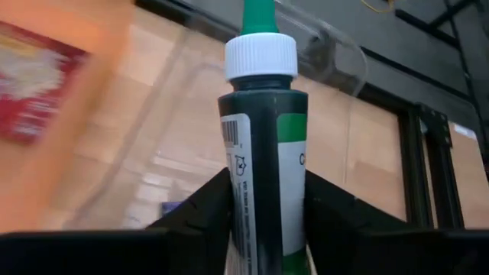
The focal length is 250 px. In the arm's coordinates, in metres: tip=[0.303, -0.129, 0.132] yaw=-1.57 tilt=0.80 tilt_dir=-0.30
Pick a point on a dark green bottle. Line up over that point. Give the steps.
Dark green bottle: pixel (263, 137)
Going straight down, the gripper lands at: (267, 178)
Gap right in the image ≈ -0.015 m
Gap up in the image ≈ 0.004 m
Image right, in the arm's axes = (cos(yaw), sin(yaw)) = (cos(-1.57), sin(-1.57)) = (0.001, -1.000)
Image up, in the arm's axes = (-sin(yaw), cos(yaw)) = (1.000, 0.001)
Move = gap right * image right + gap up * image up = -0.015 * (0.001, -1.000) + 0.004 * (1.000, 0.001) = (0.004, 0.015) m
New position = tip + move = (0.303, -0.129) + (0.004, 0.015) = (0.307, -0.114) m
Distance to move = sqrt(0.004^2 + 0.015^2) = 0.016 m
Lined up to begin with (within 0.02 m)? 0.016 < 0.02, so yes
